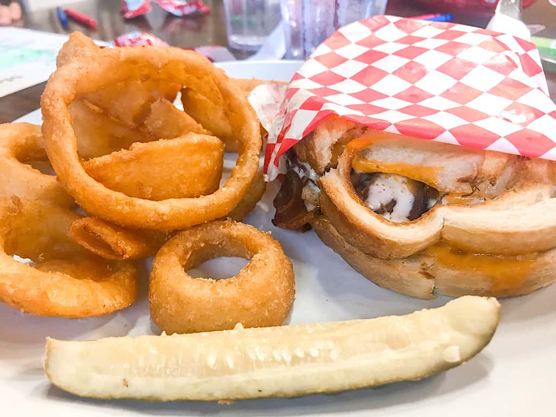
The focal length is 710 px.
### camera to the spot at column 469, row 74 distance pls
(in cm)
24.6 cm.

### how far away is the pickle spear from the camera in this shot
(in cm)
19.1 cm.

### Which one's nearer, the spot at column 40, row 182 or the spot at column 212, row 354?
The spot at column 212, row 354.

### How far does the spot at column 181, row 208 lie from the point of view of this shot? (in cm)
22.7 cm.

